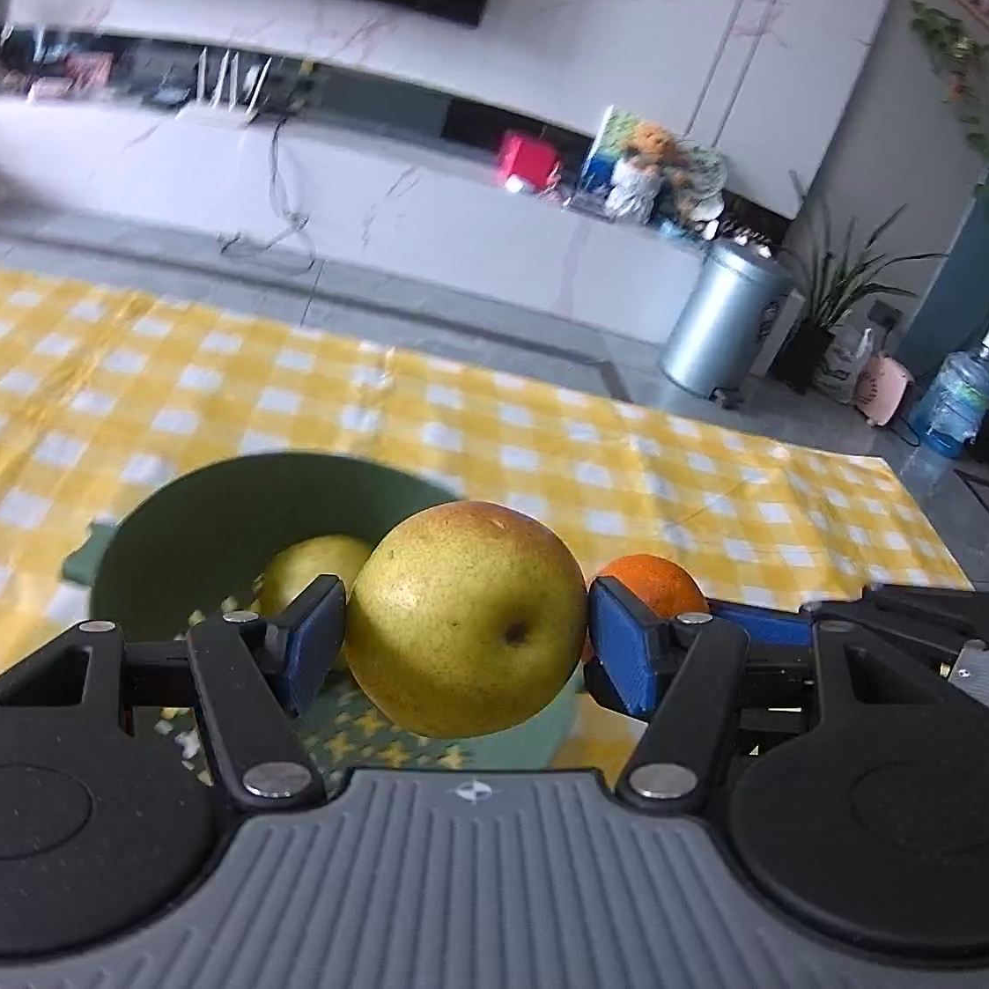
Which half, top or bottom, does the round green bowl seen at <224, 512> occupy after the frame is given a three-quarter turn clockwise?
Bottom.

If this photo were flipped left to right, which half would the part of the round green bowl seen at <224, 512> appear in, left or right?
Right.

